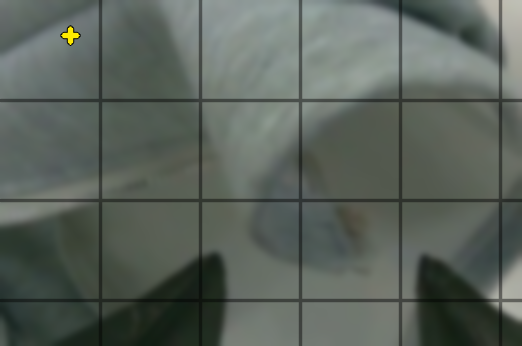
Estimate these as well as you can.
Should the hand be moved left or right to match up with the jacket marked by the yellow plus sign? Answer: Left
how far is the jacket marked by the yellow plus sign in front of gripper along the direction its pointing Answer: 45 mm
